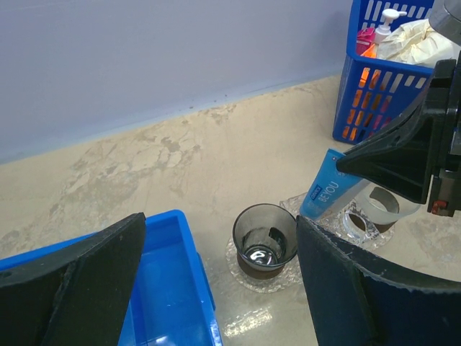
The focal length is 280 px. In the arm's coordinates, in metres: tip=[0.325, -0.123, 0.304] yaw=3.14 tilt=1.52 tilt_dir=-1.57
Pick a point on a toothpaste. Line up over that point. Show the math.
Toothpaste: pixel (332, 184)
Where the gripper would land: (230, 328)
Offset right in the image: about 0.111 m
Offset up in the image: about 0.103 m
Image right, in the arm's axes = (cos(yaw), sin(yaw)) = (cos(3.14), sin(3.14)) = (-1.000, 0.002)
Image up, in the arm's axes = (-sin(yaw), cos(yaw)) = (-0.002, -1.000)
Move = offset right * image right + offset up * image up = 0.111 * (-1.000, 0.002) + 0.103 * (-0.002, -1.000) = (-0.111, -0.103) m
New position = tip + move = (0.325, -0.123) + (-0.111, -0.103) = (0.214, -0.226) m
Length of the move = sqrt((-0.111)^2 + (-0.103)^2) = 0.151 m
Already lined up (within 0.02 m)? 0.151 >= 0.02, so no
